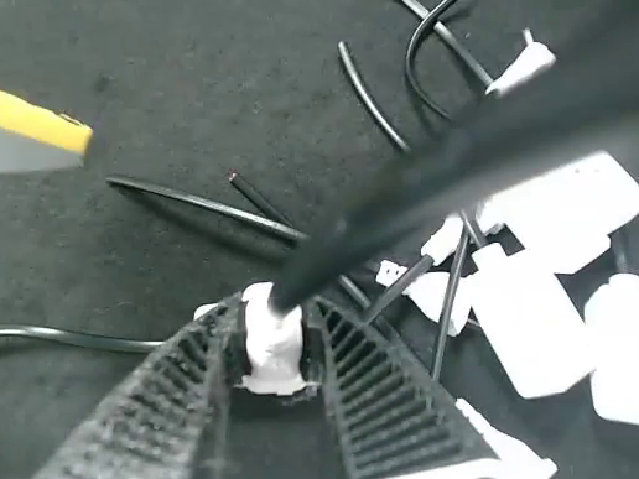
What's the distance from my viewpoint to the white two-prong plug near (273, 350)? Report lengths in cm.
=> 12.2 cm
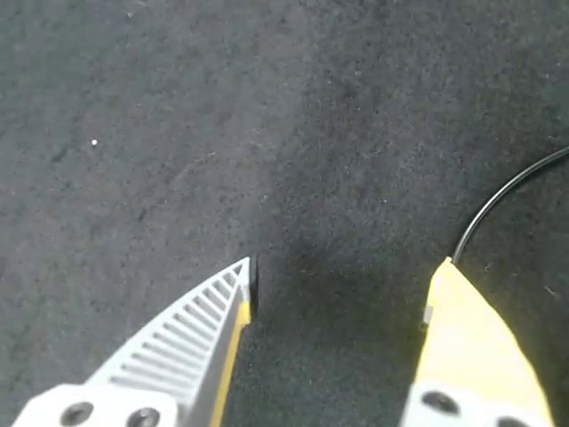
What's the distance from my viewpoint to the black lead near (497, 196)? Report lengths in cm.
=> 15.3 cm
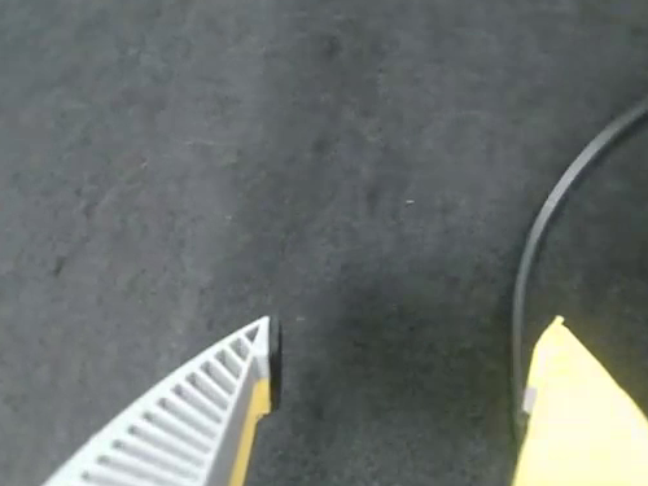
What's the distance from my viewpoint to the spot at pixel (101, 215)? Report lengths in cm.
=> 15.3 cm
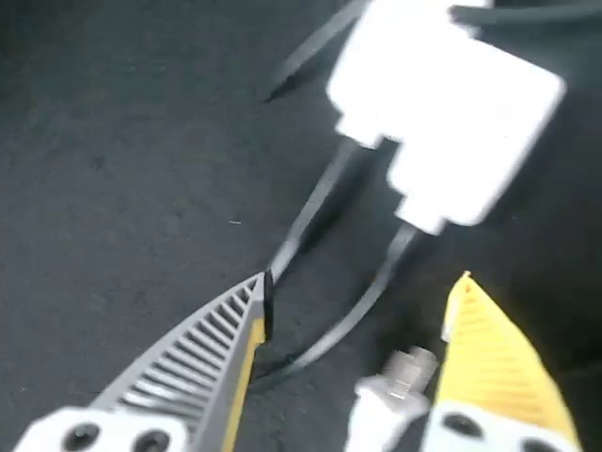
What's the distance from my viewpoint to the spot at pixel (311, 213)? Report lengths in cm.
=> 14.9 cm
